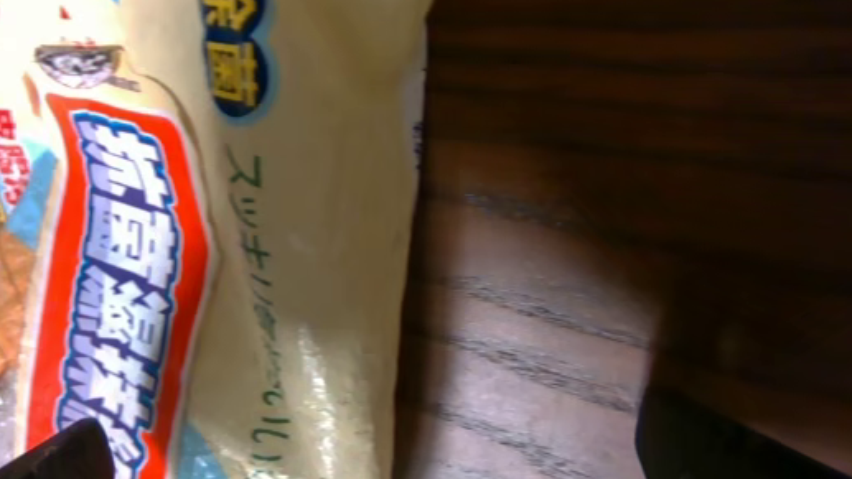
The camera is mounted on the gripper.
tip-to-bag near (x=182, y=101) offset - Left 25 mm; up 59 mm; forward 8 mm.
